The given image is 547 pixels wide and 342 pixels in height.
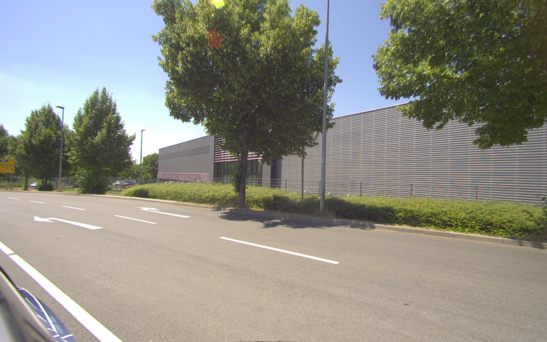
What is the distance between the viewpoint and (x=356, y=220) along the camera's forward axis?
12421mm

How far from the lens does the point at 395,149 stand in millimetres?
23360

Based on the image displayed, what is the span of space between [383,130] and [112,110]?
2364 centimetres

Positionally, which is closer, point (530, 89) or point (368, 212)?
point (530, 89)

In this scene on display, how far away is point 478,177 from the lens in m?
18.4

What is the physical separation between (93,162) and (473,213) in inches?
1034

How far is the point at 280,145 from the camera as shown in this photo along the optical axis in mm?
14919

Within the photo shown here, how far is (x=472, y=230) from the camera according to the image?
9.94 metres

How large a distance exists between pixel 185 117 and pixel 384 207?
33.2ft

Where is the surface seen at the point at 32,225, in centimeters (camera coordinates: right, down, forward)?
(-709, 162, 852)

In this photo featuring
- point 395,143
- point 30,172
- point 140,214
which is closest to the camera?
point 140,214

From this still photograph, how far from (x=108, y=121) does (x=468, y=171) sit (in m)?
27.1

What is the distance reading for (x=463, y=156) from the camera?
19.3 metres

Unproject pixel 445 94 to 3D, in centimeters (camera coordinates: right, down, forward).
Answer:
(503, -209, 814)

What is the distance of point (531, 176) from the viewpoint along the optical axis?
16.4m

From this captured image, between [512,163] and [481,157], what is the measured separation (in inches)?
65.6

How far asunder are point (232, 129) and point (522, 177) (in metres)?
17.0

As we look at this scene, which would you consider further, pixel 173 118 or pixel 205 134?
pixel 205 134

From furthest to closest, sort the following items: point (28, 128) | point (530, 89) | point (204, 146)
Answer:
point (204, 146) → point (28, 128) → point (530, 89)

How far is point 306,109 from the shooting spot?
34.1 ft

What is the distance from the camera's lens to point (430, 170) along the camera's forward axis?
2107cm

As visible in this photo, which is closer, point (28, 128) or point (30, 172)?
point (28, 128)

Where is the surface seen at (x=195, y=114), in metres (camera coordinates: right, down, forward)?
(-3.64, -2.67, 14.11)
